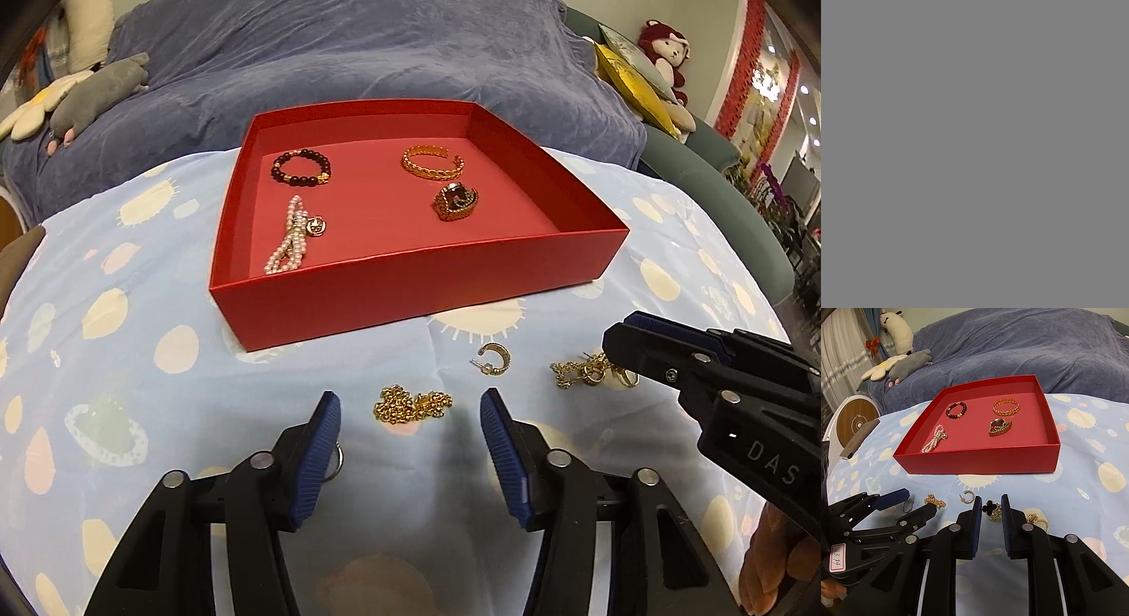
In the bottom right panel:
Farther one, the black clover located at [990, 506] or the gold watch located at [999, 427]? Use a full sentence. Ranking the black clover located at [990, 506] and the gold watch located at [999, 427] by depth, the farther comes out as the gold watch.
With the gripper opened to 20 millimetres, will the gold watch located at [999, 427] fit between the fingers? no
